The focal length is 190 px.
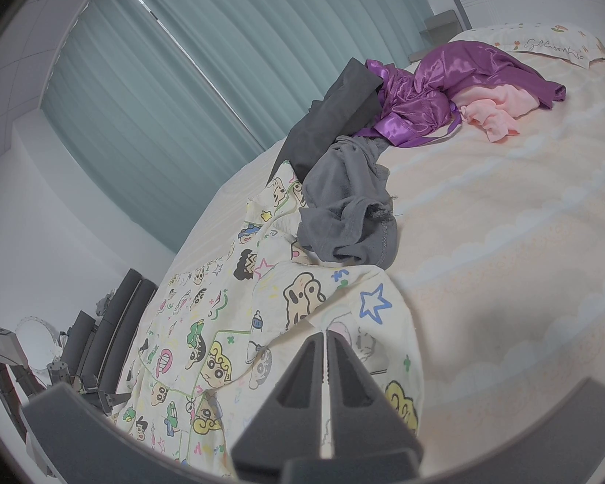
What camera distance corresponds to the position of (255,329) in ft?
0.53

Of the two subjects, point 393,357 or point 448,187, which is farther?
point 448,187

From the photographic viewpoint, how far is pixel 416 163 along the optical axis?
7.68 inches

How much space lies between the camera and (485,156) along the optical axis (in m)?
0.13

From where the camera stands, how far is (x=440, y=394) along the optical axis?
0.07 metres

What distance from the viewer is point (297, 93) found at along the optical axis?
1.08 metres

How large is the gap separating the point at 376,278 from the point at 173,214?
219.4cm

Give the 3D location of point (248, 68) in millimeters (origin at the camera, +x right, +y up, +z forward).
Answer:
(-384, 1139, 957)

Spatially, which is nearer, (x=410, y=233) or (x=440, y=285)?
(x=440, y=285)

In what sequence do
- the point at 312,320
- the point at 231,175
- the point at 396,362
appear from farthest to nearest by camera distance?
1. the point at 231,175
2. the point at 312,320
3. the point at 396,362

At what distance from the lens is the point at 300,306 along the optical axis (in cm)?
13.5

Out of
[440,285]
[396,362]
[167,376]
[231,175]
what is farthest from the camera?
[231,175]

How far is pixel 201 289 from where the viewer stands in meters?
0.34

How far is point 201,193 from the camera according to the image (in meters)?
1.63

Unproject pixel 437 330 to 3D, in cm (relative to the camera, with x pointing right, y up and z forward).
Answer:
(8.0, -5.4, 9.2)

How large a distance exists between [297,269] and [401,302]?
8.5 cm

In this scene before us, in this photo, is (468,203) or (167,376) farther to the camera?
(167,376)

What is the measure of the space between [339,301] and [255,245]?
166 mm

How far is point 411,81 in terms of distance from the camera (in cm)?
22.3

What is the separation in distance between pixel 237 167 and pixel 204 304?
141.4 centimetres

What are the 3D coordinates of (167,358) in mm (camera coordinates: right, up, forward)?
(-219, -187, 242)

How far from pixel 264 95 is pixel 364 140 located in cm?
124.9

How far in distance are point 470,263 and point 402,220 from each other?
0.07m
